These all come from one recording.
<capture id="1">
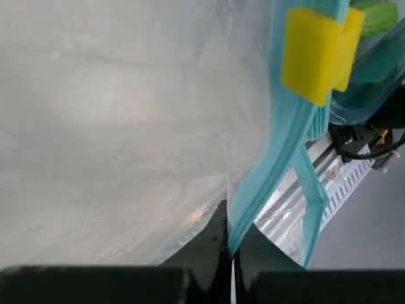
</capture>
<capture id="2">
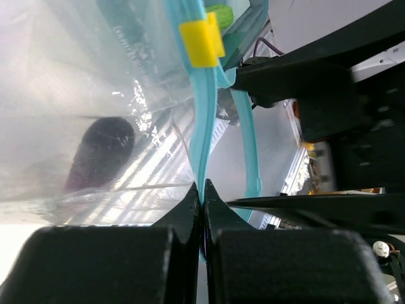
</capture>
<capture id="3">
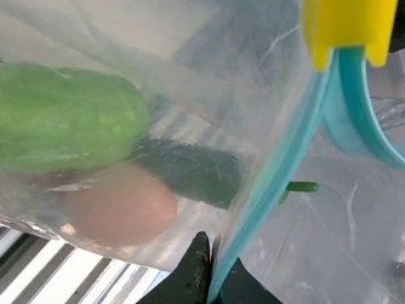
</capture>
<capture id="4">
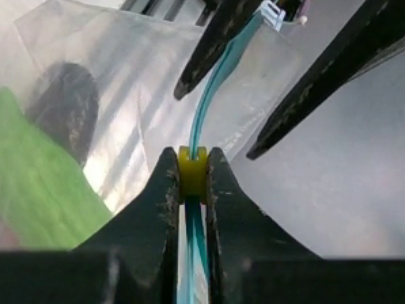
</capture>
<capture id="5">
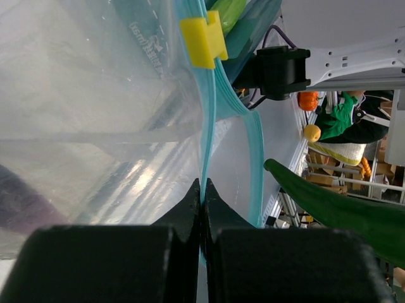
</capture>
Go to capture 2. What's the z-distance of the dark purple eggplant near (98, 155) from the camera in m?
approx. 0.337 meters
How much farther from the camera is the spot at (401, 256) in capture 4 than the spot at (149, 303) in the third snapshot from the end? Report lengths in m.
0.558 meters
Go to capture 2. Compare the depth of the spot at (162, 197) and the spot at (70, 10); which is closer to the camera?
the spot at (70, 10)
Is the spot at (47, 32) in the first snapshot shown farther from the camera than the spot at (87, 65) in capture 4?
no
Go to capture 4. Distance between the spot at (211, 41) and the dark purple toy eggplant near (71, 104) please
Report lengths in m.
approx. 0.270 meters
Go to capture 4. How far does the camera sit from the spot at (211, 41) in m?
approx. 0.152 meters
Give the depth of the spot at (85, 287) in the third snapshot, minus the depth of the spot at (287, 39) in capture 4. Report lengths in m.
-0.260 meters
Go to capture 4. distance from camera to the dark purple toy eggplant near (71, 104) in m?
approx. 0.401 meters
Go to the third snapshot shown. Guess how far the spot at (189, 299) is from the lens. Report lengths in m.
approx. 0.090 meters
